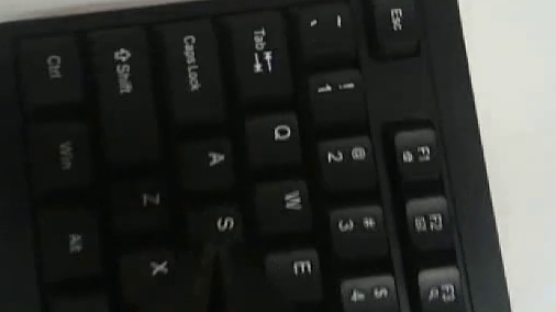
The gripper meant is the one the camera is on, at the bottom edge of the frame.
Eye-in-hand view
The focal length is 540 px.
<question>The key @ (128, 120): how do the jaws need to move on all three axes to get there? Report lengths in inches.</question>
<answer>0.9in to the left / 1.3in up / 1.6in forward</answer>
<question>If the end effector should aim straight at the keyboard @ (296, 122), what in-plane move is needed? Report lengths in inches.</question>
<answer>0.9in to the right / 1.2in up</answer>
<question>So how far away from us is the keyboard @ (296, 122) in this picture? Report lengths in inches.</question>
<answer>5.8in</answer>
